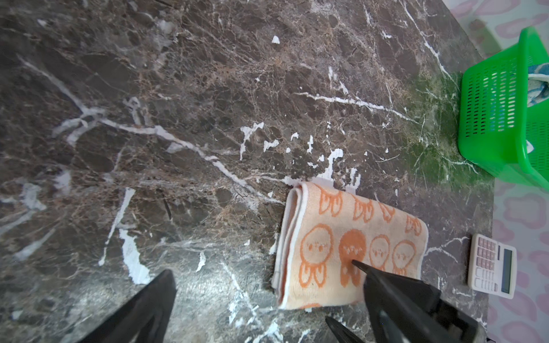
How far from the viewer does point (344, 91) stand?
265mm

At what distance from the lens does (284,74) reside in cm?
22.0

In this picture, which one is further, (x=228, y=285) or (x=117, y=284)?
(x=228, y=285)

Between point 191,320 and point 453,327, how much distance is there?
227 mm

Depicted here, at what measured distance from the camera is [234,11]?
193 mm

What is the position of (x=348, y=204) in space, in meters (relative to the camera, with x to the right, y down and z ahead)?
(0.100, 0.039, 0.237)

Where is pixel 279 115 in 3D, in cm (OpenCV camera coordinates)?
(1.3, -5.8, 21.6)

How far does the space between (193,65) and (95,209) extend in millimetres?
134

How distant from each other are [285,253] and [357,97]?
0.225m

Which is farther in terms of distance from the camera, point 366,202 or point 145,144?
point 366,202

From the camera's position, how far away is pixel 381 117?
0.302 meters

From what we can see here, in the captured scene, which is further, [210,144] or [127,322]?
[210,144]

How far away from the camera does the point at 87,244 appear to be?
139mm

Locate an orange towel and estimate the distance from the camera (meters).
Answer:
(326, 226), 0.226 meters

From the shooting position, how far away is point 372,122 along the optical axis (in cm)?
29.2

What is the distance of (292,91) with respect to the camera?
22.5cm

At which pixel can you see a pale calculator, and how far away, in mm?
[492,266], 455 mm

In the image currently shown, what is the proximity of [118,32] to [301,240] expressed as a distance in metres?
0.239

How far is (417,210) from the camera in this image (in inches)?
13.72
